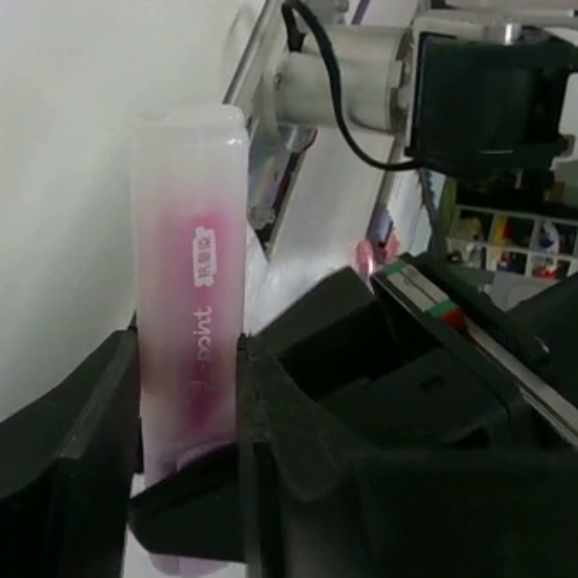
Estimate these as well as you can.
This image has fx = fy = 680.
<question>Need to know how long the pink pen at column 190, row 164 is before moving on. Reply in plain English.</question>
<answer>Best guess, 7.4 cm.</answer>
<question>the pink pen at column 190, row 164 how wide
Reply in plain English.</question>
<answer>The pink pen at column 190, row 164: about 2.1 cm.</answer>
